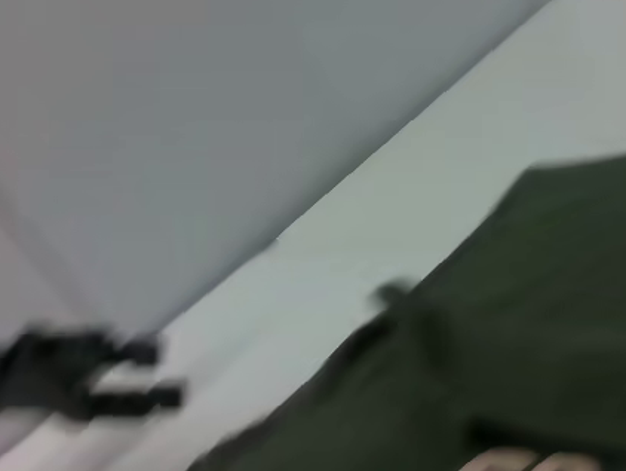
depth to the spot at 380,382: 560 millimetres
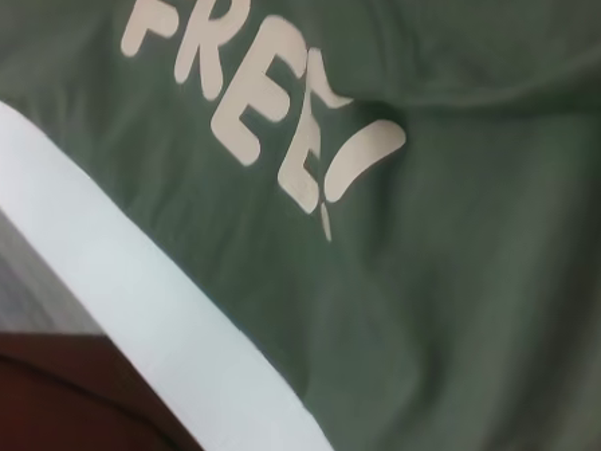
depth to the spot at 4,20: 491 millimetres
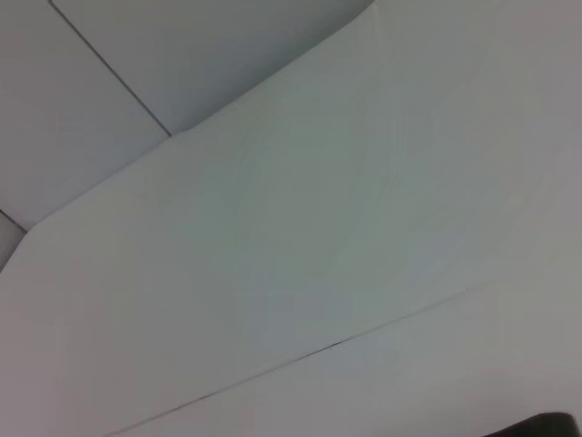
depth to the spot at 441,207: 394 millimetres
